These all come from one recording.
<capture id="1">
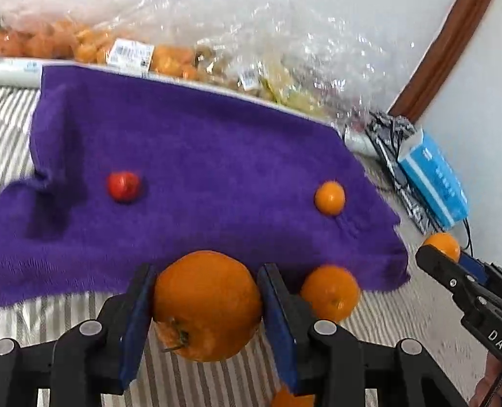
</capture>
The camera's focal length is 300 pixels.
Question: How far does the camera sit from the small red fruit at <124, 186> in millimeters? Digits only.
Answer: 196

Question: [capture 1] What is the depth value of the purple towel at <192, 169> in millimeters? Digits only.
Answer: 265

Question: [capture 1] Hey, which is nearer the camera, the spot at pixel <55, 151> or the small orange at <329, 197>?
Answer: spot at pixel <55, 151>

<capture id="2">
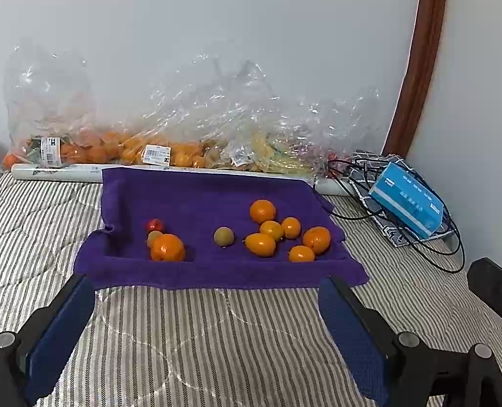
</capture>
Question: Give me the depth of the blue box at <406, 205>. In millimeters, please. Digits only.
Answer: 527

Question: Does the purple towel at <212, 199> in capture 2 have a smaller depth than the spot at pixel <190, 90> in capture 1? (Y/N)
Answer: N

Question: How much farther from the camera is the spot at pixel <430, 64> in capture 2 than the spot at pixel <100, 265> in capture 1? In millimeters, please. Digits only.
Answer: 491

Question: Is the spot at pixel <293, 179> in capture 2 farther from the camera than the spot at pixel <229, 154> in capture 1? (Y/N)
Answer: Y

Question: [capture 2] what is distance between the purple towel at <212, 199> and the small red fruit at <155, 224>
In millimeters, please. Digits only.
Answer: 133

